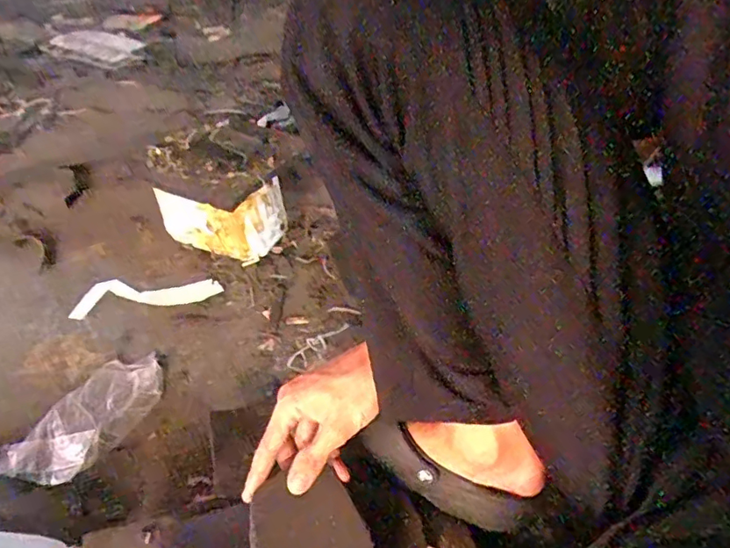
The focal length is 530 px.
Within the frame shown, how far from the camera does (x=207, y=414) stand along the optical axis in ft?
2.021

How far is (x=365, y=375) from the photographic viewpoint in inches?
17.60

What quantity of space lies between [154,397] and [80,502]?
14.2 centimetres

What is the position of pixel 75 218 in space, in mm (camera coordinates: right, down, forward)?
(-417, -80, 752)

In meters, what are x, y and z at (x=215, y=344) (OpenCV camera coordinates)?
(-0.197, 0.093, 0.695)

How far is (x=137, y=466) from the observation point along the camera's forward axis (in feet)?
1.798

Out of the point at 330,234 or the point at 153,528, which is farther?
the point at 330,234

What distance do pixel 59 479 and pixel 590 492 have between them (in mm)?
513

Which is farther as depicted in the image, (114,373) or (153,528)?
(114,373)

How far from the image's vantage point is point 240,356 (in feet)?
2.249

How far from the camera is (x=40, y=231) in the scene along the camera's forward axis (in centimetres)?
73.4

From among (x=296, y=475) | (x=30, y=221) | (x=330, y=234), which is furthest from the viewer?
(x=330, y=234)

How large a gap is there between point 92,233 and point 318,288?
35.6 cm

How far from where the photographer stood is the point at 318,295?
2.544 feet

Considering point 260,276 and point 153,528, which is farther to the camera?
point 260,276

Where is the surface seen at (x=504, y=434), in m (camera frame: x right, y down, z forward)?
(0.117, 0.135, 0.452)

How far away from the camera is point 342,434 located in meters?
0.448

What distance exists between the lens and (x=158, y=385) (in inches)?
25.55

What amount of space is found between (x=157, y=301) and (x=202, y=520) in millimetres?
357

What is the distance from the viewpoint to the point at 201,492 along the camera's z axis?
518 millimetres

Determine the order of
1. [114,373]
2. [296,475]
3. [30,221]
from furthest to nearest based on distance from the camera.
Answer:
[30,221] > [114,373] > [296,475]

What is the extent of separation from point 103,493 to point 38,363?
0.711 ft

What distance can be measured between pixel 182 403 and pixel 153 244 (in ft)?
1.119
